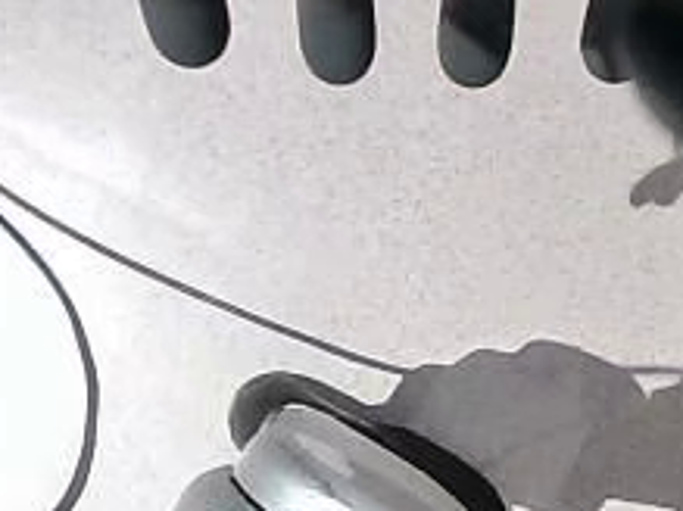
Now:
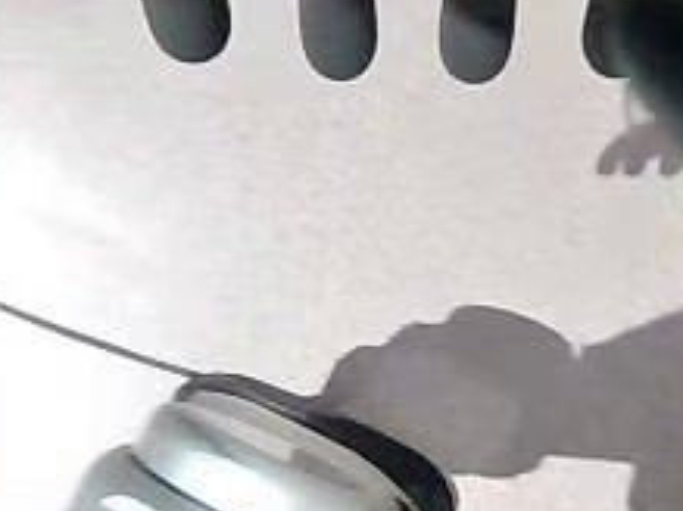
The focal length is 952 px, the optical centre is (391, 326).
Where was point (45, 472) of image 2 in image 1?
[109, 455]
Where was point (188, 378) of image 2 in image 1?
[267, 378]
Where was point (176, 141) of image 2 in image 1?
[264, 141]
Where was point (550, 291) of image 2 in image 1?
[623, 320]
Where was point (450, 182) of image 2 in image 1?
[531, 202]
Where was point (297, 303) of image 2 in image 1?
[369, 311]
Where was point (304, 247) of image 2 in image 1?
[380, 256]
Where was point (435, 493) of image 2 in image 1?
out of view
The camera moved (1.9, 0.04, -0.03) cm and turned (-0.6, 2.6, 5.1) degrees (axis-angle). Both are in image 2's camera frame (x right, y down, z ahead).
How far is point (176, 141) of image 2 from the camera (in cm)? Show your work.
In image 1: (264, 141)
Lens distortion: small
With the camera's turn undone = (264, 141) rotated by (0.6, -2.6, -5.1) degrees = (203, 143)
Shift in x = 203 - 176 = 27 px
Pixels from centre = 203 - 391 = -188 px
Depth = (focal length × move right - pixels from centre × move ahead) / shift = (952 × 1.9 - (-188) × (-0.03)) / 27 = (1808.8 - 5.64) / 27 = 1803.16 / 27 = 66.8 cm
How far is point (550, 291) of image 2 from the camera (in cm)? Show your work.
In image 1: (623, 320)
Lens distortion: small
With the camera's turn undone = (623, 320) rotated by (0.6, -2.6, -5.1) degrees = (576, 292)
Shift in x = 576 - 550 = 26 px
Pixels from centre = 576 - 391 = 185 px
Depth = (focal length × move right - pixels from centre × move ahead) / shift = (952 × 1.9 - 185 × (-0.03)) / 26 = (1808.8 - (-5.55)) / 26 = 1814.35 / 26 = 69.8 cm
